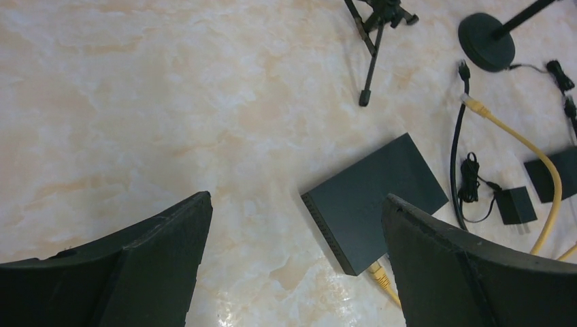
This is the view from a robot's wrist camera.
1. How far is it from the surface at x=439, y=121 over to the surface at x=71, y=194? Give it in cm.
45.1 cm
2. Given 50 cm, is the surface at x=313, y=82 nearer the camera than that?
Yes
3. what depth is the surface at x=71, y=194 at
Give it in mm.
263 mm
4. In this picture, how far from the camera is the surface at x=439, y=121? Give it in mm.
424 mm
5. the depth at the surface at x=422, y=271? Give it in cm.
9.8 cm
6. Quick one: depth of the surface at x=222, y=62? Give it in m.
0.343 m
